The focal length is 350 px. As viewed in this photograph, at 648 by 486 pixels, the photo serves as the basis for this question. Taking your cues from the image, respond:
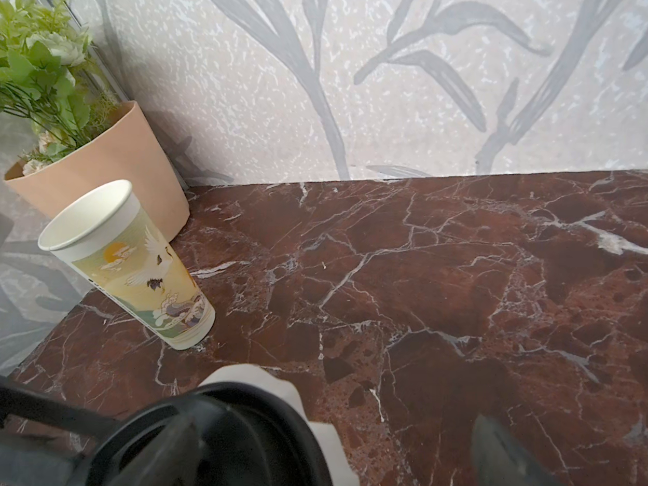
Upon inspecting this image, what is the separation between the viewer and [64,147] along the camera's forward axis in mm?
507

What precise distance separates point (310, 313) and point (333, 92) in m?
0.28

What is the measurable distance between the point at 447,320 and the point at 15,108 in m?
0.57

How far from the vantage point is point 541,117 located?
15.12 inches

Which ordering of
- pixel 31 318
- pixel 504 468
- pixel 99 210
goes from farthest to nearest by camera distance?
1. pixel 31 318
2. pixel 99 210
3. pixel 504 468

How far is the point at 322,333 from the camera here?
0.35 metres

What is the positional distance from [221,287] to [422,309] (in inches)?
10.25

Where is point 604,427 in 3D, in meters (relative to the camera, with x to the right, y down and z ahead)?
(0.179, 0.110, 0.222)

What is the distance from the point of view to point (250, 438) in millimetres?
98

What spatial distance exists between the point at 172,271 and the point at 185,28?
1.122ft

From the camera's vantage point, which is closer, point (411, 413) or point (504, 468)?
point (504, 468)

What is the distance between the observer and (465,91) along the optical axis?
0.40 metres

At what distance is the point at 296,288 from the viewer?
408mm

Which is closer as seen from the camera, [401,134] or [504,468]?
[504,468]

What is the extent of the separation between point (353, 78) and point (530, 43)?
0.653 feet

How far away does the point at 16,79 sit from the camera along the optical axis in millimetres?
406

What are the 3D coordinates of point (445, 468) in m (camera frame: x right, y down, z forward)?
(0.082, 0.142, 0.239)

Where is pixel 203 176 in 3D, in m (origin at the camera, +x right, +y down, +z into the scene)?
(-0.243, -0.125, 0.706)

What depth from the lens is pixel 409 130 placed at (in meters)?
0.46

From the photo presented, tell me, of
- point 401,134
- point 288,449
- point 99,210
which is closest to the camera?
point 288,449

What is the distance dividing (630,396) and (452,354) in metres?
0.11

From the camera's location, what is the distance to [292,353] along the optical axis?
347 millimetres

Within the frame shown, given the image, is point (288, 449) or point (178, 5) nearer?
point (288, 449)
